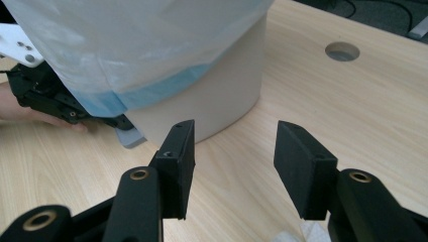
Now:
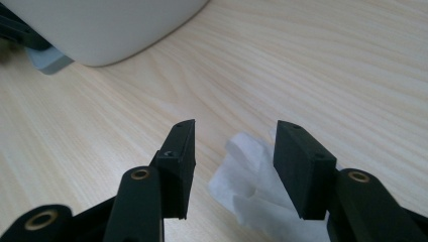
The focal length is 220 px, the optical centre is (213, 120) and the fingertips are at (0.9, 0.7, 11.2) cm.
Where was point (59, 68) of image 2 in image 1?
[136, 144]
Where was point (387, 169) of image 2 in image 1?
out of view
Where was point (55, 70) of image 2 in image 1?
[133, 145]
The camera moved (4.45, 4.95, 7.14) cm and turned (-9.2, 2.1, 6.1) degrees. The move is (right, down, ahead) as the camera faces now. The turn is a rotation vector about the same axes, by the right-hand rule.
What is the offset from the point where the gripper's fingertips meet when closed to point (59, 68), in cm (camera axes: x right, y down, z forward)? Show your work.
Same point in image 1: (136, 144)
Lens distortion: small
With the camera's turn undone = (136, 144) rotated by (9.2, -2.1, -6.1) degrees = (129, 117)
Parallax in x = 129 - 59 = 70 px
Pixels from centre = 129 - 213 = -84 px
Depth = (focal length · move right - pixels from centre · move ahead) / parallax = (220 · 4.45 - (-84) · 7.14) / 70 = (979 - (-599.76)) / 70 = 1578.76 / 70 = 22.6 cm
Right of the camera ≈ -16.0 cm
Down from the camera ≈ -5.5 cm
Offset = (right, down, depth) - fingertips = (-16.0, -5.5, 22.6) - (0.9, 0.7, 11.2) = (-16.9, -6.2, 11.4) cm
Is that point where the fingertips would close? no
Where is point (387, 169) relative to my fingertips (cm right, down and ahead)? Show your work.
Same point in image 1: out of view, so can't triangulate
Estimated depth ≈ 13.2 cm
Right of the camera = (x - centre x) · depth / focal length = (387 - 213) · 13.2 / 220 = 10.4 cm
Down from the camera = (y - centre y) · depth / focal length = (169 - 120) · 13.2 / 220 = 2.9 cm
Offset = (right, down, depth) - fingertips = (10.4, 2.9, 13.2) - (0.9, 0.7, 11.2) = (9.5, 2.2, 2.0) cm
Is that point where the fingertips would close? no
